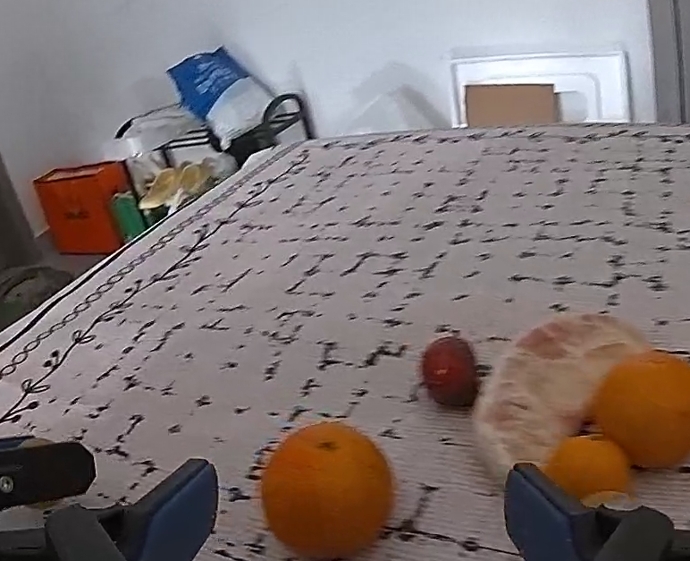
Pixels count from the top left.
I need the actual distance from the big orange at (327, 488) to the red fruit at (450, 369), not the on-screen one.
7.2 cm

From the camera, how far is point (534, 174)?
41.5 cm

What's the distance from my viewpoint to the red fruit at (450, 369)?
23.4 cm

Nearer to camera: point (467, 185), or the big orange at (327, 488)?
The big orange at (327, 488)

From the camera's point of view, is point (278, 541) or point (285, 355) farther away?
Point (285, 355)

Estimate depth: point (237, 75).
195.5 cm

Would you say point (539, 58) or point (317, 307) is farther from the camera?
Point (539, 58)

